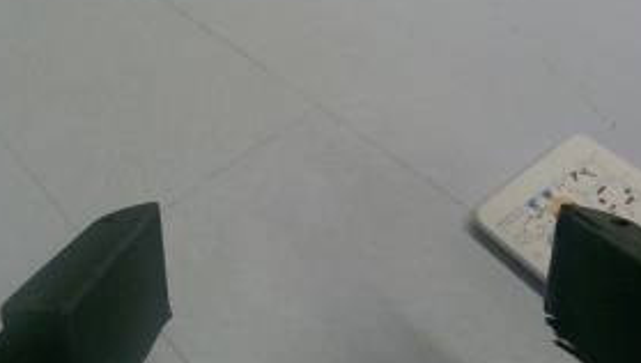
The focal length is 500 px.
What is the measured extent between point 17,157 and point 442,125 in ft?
0.49

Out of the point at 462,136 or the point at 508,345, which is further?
the point at 462,136

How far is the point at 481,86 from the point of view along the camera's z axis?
7.77 inches

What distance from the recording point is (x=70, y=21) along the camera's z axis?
0.22 meters

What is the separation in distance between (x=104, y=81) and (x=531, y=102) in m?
0.17

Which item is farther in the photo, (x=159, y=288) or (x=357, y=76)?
(x=357, y=76)

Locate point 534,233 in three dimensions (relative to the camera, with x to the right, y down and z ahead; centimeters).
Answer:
(6.2, 1.5, 14.6)

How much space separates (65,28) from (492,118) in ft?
0.60

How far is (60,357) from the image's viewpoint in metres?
0.06

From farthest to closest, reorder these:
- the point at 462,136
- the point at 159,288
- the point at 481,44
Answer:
the point at 481,44 → the point at 462,136 → the point at 159,288

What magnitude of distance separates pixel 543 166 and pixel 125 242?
0.13 meters

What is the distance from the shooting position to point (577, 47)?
215mm

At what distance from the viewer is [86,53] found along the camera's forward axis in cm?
20.6

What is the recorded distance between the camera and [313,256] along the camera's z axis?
0.487 ft

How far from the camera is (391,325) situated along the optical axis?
0.444 ft

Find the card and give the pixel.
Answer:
(616, 205)

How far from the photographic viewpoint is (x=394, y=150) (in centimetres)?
17.5

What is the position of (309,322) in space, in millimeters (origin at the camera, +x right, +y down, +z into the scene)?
(-3, 39, 135)
